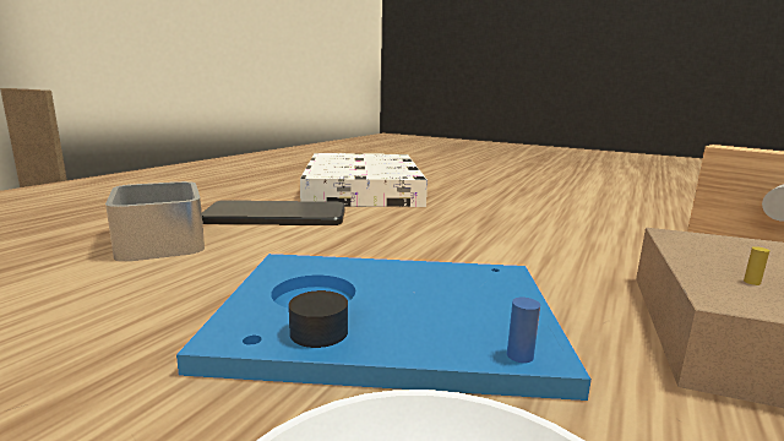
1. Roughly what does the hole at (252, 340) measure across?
Around 0.4 inches
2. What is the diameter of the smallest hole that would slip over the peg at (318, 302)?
Around 1.2 inches
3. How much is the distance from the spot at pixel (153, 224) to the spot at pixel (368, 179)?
Around 9.2 inches
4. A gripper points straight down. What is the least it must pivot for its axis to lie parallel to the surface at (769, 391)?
Around 0 deg
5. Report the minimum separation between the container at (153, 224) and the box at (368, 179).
Around 4.6 inches
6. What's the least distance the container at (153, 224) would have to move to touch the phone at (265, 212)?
Around 0.3 inches
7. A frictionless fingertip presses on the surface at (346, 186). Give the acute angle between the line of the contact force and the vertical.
Around 90 deg
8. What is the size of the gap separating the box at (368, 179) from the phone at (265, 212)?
Around 0.2 inches
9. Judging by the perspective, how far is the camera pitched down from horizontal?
Around 16 deg
